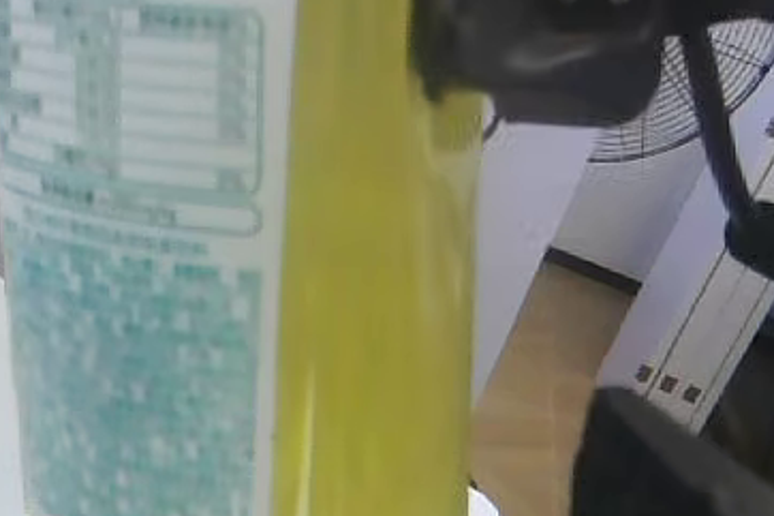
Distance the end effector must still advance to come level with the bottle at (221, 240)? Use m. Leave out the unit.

0.009

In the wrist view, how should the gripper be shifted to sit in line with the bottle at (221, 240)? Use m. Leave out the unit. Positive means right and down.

-0.005, -0.024

